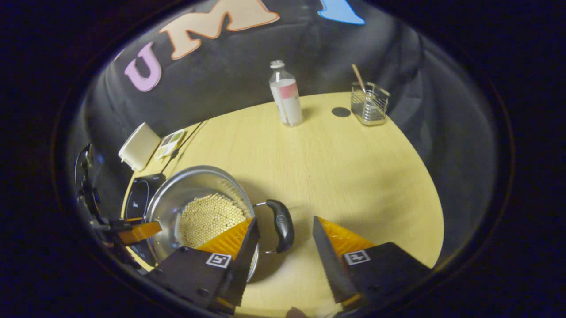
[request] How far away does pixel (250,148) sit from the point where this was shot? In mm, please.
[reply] around 349 millimetres
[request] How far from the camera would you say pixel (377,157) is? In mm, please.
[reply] around 250 millimetres
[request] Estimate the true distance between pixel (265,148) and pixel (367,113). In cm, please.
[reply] around 27.1 centimetres
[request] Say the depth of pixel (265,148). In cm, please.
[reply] around 33.9 centimetres
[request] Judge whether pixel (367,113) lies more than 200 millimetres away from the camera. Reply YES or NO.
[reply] YES
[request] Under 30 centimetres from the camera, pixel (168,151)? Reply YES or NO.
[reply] NO
